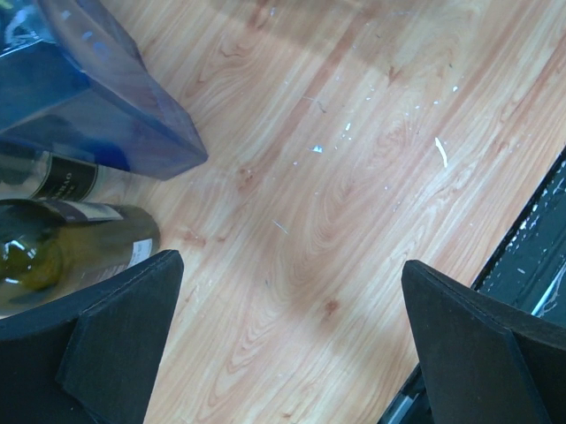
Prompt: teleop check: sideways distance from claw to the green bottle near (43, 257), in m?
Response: left by 0.150 meters

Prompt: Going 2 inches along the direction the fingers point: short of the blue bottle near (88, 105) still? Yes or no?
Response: yes

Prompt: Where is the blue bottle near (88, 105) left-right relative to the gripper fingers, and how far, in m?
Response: left by 0.101 meters

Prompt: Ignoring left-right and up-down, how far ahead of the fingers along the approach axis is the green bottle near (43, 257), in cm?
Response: 4.3 centimeters

